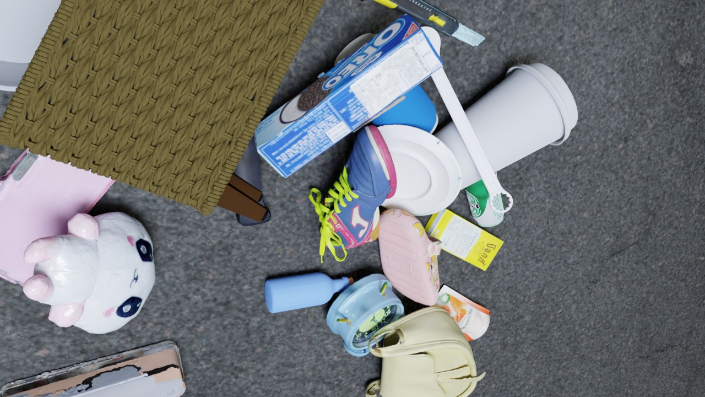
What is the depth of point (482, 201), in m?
0.781
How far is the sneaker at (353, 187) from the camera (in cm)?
63.7
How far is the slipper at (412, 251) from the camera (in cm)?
76.6
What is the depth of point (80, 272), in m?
0.502
